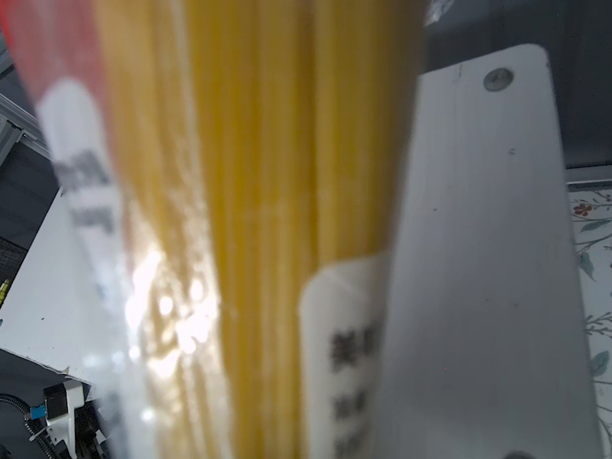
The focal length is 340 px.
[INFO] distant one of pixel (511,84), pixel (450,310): pixel (511,84)
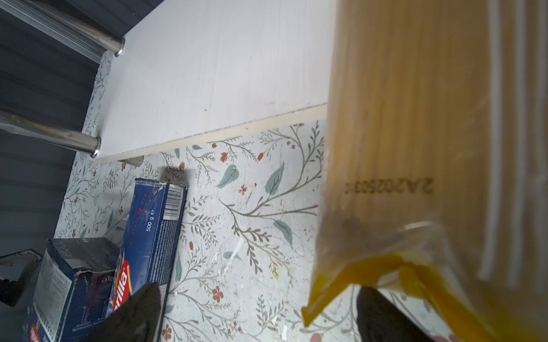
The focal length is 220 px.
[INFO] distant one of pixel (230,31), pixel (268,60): pixel (230,31)
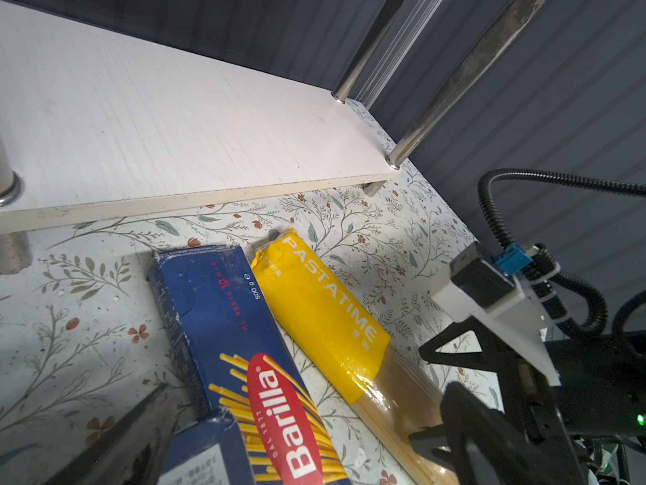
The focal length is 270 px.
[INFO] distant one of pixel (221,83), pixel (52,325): pixel (221,83)
